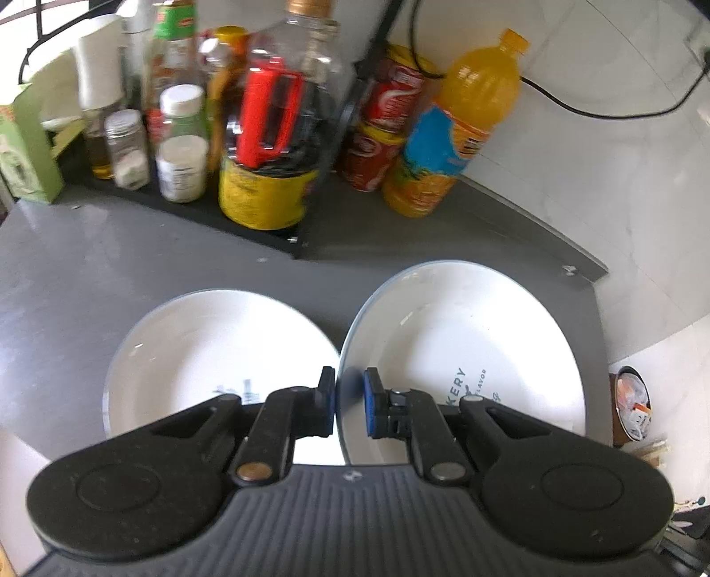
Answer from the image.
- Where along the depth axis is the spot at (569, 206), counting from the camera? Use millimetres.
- Approx. 444 millimetres.
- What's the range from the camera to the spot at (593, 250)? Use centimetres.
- Approx. 50.6 centimetres.
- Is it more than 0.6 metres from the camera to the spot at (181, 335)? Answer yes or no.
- No.
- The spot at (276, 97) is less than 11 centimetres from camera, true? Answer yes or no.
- No.
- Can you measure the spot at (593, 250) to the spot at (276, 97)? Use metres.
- Approx. 0.603 metres.
